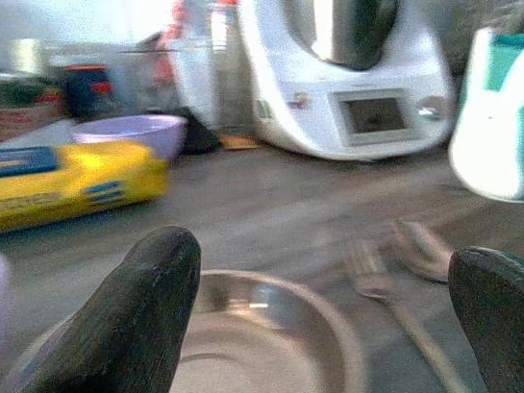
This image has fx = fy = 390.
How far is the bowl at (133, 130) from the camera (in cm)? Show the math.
Real span ≈ 13.3 cm
Edge pixels: (89, 122), (183, 140)
Span in the image = √((183 - 89)² + (140 - 122)²) = 96 px
Depth = focal length × real span / span in the image = 390 × 13.3 / 96 = 54.0 cm
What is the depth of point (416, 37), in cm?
59.4
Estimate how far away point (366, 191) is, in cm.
44.2
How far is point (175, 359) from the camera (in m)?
0.085
